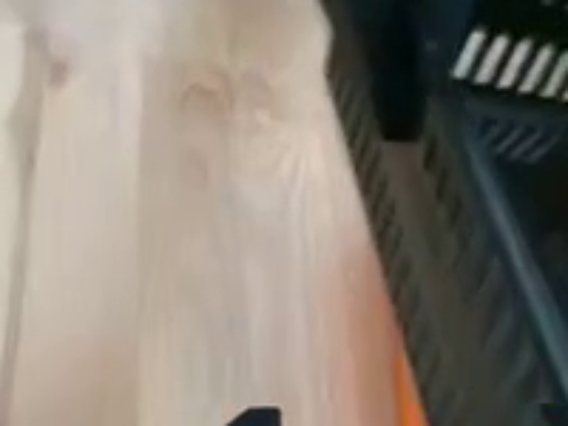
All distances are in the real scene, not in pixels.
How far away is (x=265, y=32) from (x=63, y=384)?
0.808ft

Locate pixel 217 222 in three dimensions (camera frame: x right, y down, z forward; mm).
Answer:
(-30, 5, 419)

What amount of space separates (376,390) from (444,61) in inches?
9.92

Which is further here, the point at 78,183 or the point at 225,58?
the point at 225,58

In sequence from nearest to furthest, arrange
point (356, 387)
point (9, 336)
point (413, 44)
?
point (413, 44), point (9, 336), point (356, 387)

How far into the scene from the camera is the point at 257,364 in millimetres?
377

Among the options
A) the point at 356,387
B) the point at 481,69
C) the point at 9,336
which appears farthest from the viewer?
the point at 356,387

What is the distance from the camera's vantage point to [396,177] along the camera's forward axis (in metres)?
0.169

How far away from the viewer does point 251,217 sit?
426 mm

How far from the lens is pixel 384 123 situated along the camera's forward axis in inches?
6.18

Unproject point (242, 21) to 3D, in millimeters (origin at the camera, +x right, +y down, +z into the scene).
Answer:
(-22, -104, 514)

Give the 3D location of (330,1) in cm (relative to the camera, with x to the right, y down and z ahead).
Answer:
(0.8, -3.6, 16.0)

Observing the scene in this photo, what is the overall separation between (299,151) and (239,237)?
0.224ft

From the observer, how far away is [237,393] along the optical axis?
36.5cm

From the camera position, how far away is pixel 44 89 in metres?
0.437

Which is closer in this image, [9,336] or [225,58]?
[9,336]

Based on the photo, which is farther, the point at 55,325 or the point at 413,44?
the point at 55,325

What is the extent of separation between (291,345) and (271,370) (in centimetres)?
1.7

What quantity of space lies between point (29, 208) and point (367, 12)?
27.1 centimetres

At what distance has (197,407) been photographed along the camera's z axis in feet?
1.167

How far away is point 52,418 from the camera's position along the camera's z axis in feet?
1.097

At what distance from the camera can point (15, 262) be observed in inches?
14.68

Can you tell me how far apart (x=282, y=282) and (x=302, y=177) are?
0.066 meters
